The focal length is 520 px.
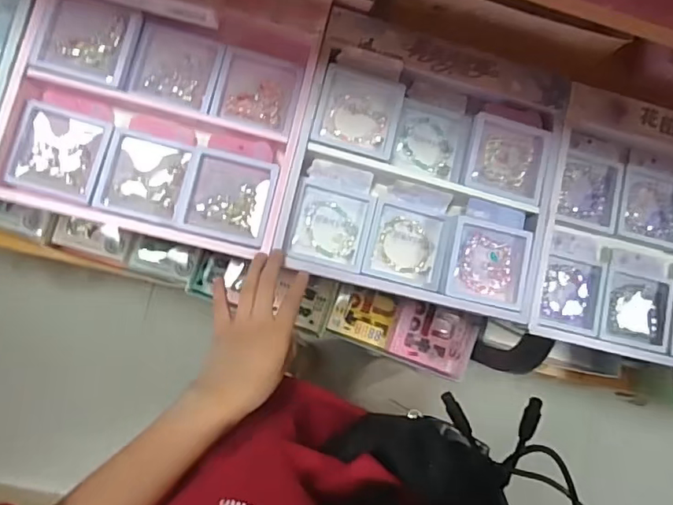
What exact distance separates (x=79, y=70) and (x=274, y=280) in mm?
297

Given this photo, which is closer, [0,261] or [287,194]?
[287,194]

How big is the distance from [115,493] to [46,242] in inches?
20.51

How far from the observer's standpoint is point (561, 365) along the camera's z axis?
90.5 cm

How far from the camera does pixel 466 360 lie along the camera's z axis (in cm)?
80.4

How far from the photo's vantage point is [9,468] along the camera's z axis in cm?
115.6

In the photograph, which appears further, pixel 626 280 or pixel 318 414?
pixel 626 280

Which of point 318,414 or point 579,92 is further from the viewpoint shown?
point 579,92

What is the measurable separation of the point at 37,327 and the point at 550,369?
1089 millimetres

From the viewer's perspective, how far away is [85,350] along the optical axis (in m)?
1.192

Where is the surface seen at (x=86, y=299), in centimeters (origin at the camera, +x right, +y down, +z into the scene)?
(-57.2, 10.7, 118.4)

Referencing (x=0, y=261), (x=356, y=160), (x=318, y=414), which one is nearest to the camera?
(x=318, y=414)

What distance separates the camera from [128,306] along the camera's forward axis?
3.876ft

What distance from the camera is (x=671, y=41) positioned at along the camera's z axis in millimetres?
349

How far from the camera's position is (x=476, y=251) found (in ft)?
1.896

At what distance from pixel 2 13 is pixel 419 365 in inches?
26.78

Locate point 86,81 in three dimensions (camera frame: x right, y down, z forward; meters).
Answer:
(-0.257, -0.176, 0.518)

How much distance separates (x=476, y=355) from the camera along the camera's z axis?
0.799 metres

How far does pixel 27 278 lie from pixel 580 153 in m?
1.144

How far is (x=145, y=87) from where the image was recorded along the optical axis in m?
0.546

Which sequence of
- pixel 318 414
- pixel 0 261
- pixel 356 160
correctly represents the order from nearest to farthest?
1. pixel 318 414
2. pixel 356 160
3. pixel 0 261

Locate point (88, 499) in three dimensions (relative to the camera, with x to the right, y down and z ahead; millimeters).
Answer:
(-169, 168, 360)

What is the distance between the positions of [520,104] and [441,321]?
0.360 metres
